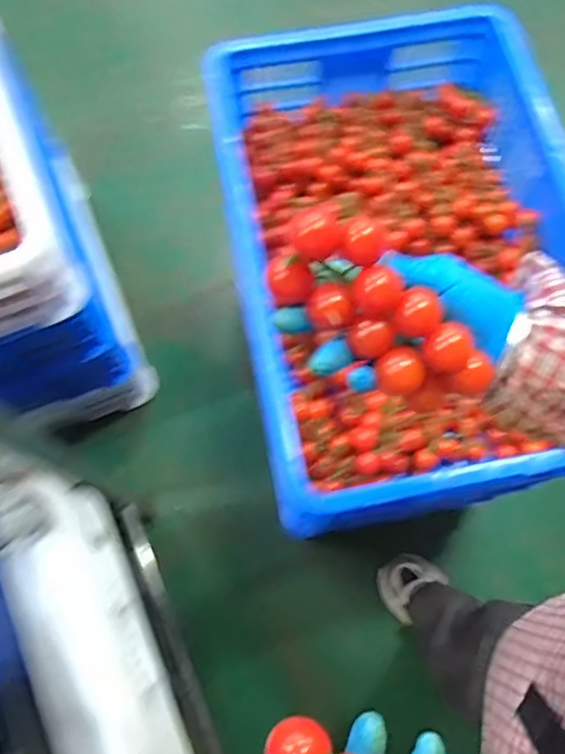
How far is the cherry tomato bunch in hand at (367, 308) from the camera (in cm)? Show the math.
Endpoints: (289, 225), (439, 405)
Real span ≈ 12.4 cm
Apparent span = √((439 − 289)² + (405 − 225)²) = 234 px
Focal length ≈ 600 px
Depth = focal length × real span / apparent span = 600 × 12.4 / 234 = 31.8 cm
